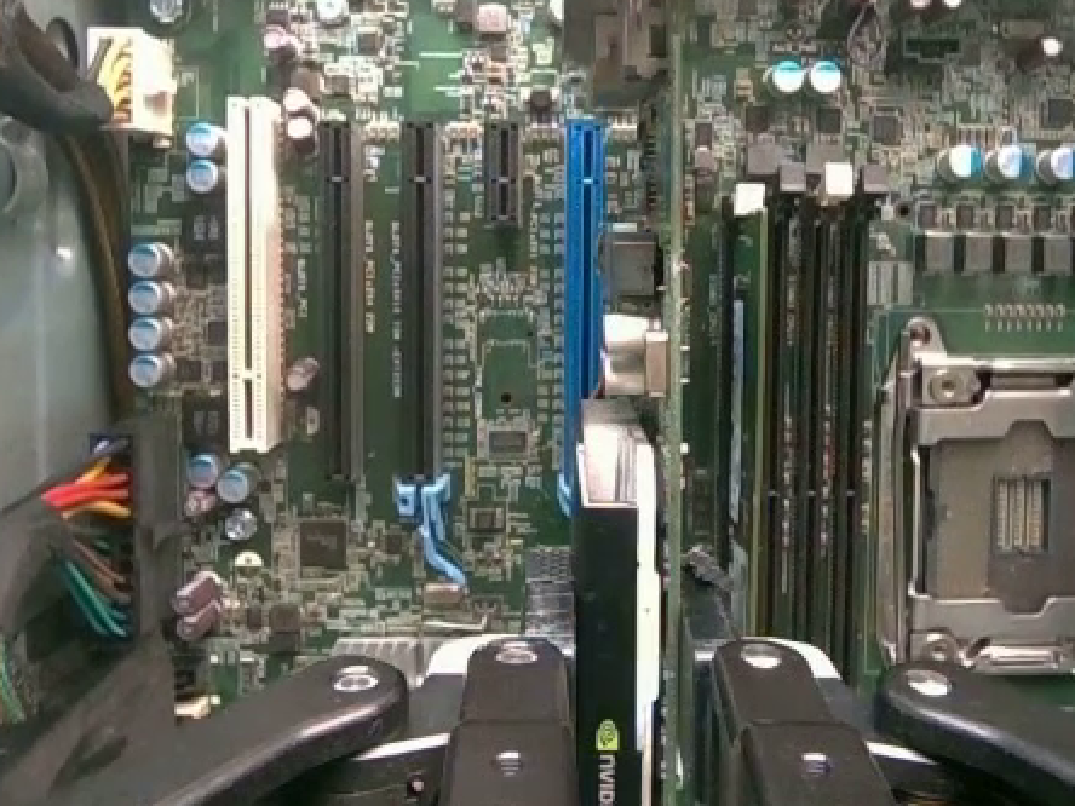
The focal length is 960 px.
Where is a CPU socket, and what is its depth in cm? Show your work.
Pixel: (1022, 468)
Endpoints: (1017, 673), (1020, 358)
Apparent size = √((1020 − 1017)² + (673 − 358)²) = 315 px
Actual size ≈ 8.3 cm
Distance from the camera = focal length × actual size / apparent size = 960 × 8.3 / 315 = 25.3 cm
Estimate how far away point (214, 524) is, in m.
0.24
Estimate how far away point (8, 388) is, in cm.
20.1
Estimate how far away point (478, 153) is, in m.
0.24
